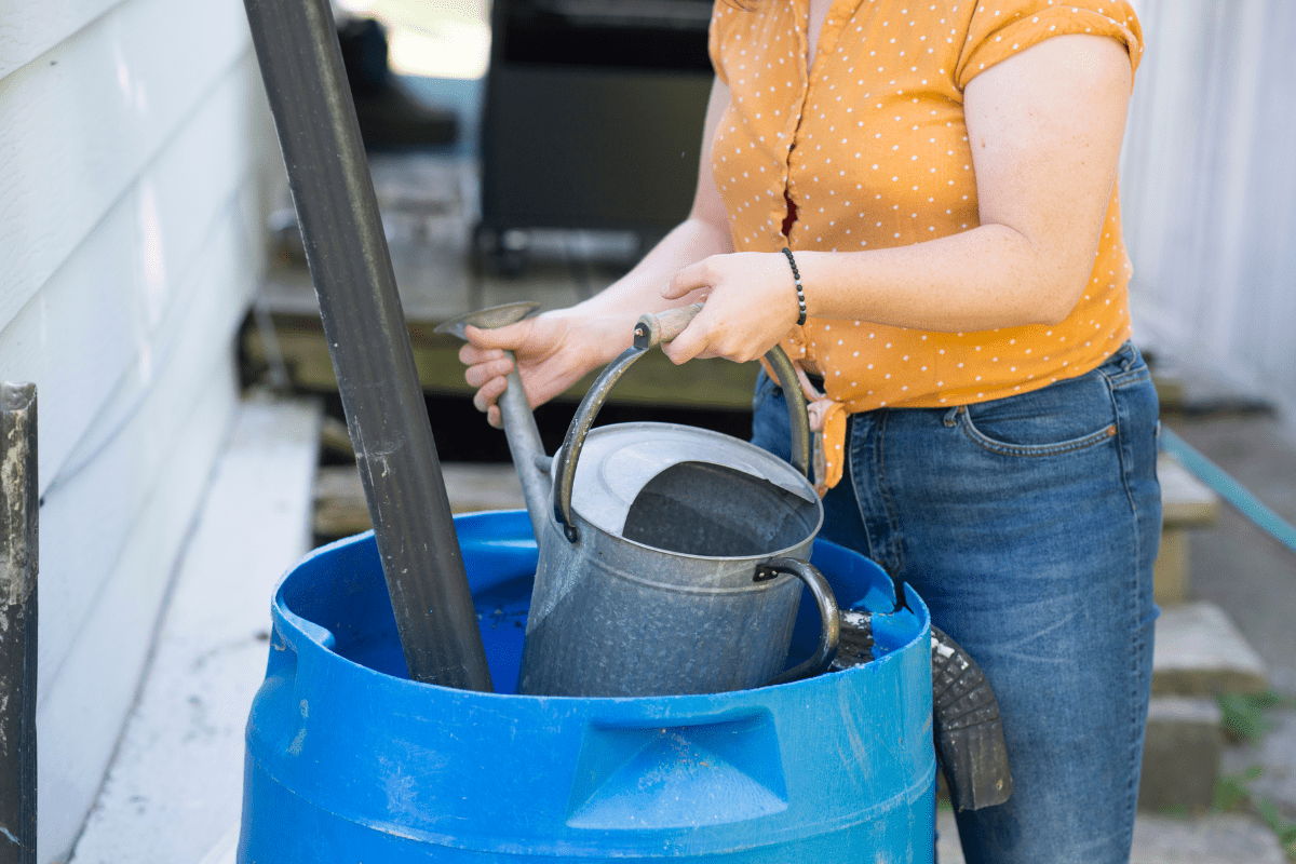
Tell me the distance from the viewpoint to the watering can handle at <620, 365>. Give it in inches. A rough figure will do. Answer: 54 in
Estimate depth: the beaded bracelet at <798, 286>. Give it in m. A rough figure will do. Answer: 1.44 m
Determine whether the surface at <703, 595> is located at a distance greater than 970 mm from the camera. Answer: yep
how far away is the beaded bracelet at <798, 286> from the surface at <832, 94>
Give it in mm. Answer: 255 mm
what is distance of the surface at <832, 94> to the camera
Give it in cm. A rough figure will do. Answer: 162 cm
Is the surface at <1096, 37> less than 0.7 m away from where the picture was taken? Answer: nope
